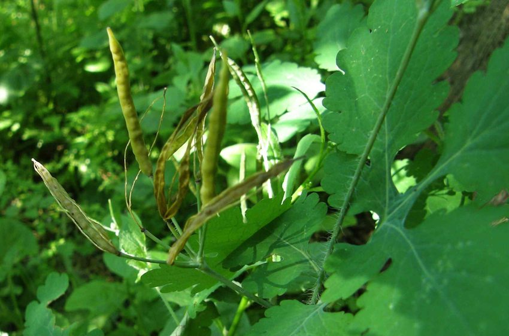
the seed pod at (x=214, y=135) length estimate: 3 cm
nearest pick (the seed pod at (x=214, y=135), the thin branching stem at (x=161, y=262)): the seed pod
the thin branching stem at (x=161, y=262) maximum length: 2 cm
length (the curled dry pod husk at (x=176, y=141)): 4 cm
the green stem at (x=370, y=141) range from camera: 19 cm
